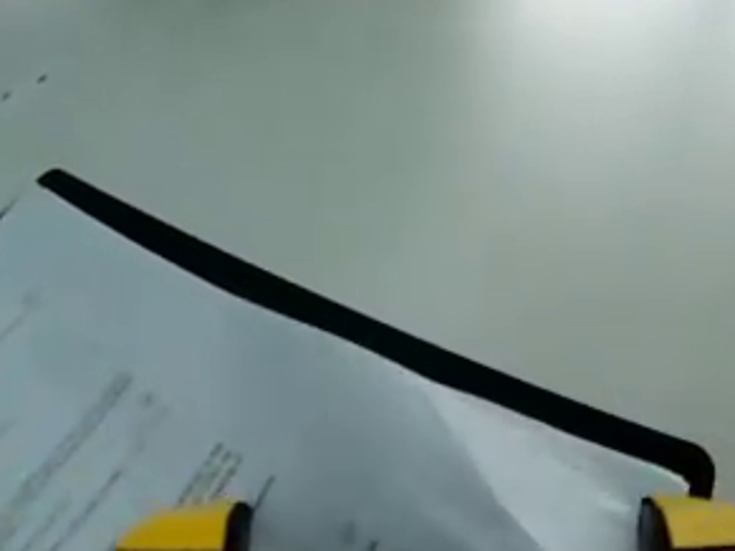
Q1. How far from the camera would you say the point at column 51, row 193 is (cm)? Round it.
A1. It's roughly 23 cm from the lens.

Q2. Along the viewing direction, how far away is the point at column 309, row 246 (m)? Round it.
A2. Roughly 0.20 m.

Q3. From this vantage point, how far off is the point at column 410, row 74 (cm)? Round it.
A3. The point at column 410, row 74 sits about 28 cm away.

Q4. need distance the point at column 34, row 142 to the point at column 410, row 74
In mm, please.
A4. About 230 mm apart.

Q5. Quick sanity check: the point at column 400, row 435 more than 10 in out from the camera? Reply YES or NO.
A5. NO

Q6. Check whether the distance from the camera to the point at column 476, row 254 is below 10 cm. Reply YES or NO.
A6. NO

